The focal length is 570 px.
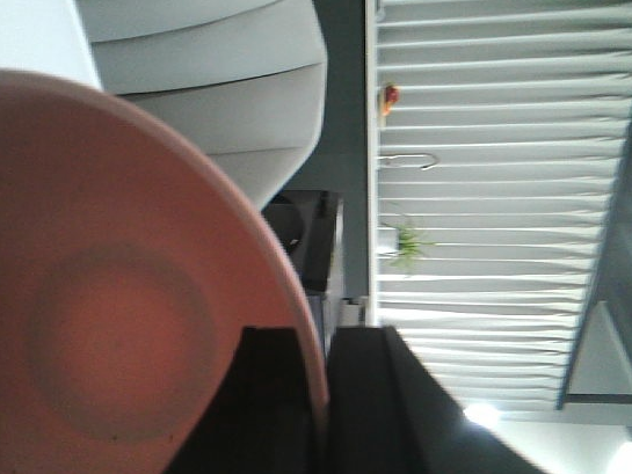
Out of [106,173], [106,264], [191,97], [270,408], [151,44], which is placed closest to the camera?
[270,408]

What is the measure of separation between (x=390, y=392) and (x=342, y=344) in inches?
0.62

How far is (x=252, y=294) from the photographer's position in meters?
0.149

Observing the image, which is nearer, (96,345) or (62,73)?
(96,345)

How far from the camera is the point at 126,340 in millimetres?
164

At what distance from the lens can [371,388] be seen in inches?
3.70

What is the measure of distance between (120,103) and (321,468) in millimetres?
75

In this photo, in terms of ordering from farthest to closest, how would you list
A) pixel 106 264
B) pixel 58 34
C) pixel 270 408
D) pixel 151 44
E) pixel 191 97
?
pixel 191 97, pixel 151 44, pixel 58 34, pixel 106 264, pixel 270 408

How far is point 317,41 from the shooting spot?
104.0cm

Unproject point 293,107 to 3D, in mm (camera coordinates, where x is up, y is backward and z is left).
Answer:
(249, -1085, 42)

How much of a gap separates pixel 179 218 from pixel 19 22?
38.5cm

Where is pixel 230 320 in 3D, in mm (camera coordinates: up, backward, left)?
(-23, -157, 24)

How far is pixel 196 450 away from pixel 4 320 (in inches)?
4.33

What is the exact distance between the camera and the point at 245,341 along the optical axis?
0.105m

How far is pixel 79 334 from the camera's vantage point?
0.164m

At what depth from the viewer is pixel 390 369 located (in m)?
0.098

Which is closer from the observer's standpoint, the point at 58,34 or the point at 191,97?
the point at 58,34

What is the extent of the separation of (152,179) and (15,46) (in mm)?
374

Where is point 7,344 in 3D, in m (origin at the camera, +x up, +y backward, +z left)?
(-0.030, -0.163, 0.087)

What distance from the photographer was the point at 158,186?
140 mm

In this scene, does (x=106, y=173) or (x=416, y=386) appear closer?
(x=416, y=386)

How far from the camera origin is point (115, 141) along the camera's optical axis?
5.14 inches
